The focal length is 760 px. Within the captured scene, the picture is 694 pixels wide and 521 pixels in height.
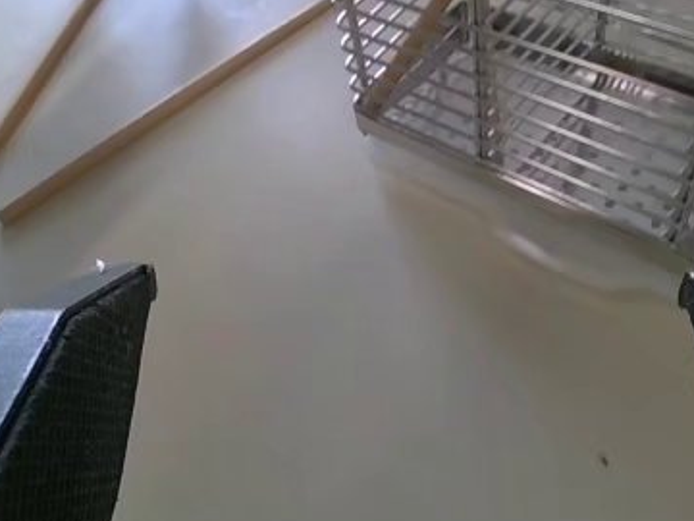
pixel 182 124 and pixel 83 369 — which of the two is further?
pixel 182 124

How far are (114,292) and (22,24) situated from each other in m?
0.439

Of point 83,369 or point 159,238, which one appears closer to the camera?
point 83,369

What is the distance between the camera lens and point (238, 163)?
35.7cm

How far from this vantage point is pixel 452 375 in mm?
269

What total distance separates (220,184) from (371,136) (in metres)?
0.073

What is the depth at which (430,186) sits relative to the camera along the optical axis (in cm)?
32.7

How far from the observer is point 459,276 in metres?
0.296

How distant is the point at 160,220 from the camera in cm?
34.1

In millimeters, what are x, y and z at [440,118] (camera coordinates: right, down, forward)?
(39, -60, 325)

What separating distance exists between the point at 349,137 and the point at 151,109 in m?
0.105

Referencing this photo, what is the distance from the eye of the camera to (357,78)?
0.321m

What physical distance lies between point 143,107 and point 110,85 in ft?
0.104

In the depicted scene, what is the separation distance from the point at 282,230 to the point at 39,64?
200 millimetres

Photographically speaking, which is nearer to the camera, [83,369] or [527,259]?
[83,369]

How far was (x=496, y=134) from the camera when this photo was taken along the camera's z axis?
0.296m

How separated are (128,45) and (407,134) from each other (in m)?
0.197

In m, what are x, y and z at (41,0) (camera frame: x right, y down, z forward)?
(-0.198, -0.169, 0.477)

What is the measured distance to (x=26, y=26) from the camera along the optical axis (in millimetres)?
461

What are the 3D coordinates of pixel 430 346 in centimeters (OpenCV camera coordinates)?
(3.0, 3.1, 27.8)

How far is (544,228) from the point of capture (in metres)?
0.302
